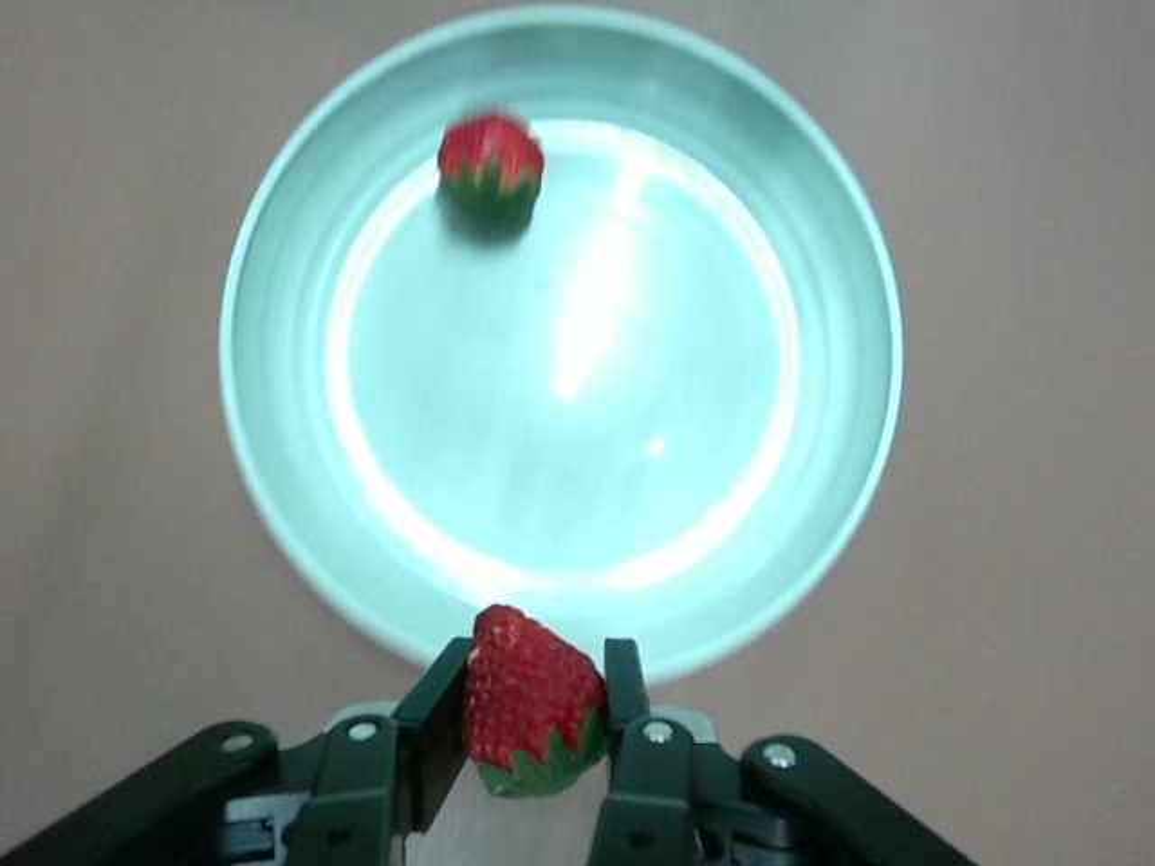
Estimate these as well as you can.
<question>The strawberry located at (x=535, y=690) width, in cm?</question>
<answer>Looks like 2.6 centimetres.</answer>
